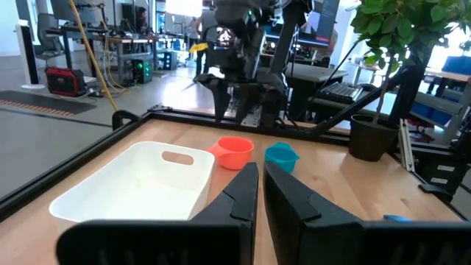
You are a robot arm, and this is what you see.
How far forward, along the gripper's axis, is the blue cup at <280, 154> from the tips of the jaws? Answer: 15.4 in
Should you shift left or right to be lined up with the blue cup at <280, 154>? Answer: right
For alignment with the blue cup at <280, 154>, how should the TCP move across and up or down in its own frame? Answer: right 3.4 in, then down 6.7 in
